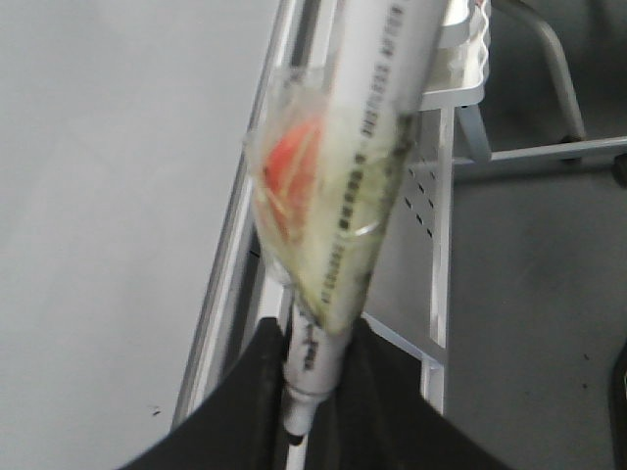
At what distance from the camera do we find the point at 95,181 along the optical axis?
167mm

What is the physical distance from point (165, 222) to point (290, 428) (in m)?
0.111

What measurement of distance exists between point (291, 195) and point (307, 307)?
2.4cm

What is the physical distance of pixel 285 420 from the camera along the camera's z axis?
0.104 metres

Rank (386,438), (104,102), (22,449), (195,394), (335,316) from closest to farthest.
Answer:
(386,438), (335,316), (22,449), (104,102), (195,394)

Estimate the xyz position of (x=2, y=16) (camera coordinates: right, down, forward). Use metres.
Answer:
(-0.090, -0.058, 0.141)

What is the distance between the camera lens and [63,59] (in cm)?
15.7

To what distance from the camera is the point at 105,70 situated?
0.172 metres

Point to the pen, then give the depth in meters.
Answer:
(295,426), 0.110 meters

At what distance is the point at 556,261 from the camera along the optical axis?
2.929 ft

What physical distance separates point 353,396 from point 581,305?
901mm

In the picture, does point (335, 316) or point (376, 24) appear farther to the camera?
point (335, 316)

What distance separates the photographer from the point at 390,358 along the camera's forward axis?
0.093m

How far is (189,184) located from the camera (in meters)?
0.207

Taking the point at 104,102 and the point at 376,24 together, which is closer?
the point at 376,24

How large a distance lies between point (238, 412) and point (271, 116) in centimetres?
6.6

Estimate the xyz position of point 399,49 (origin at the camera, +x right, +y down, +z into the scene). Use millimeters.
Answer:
(13, -25, 73)

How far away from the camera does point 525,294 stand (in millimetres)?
896
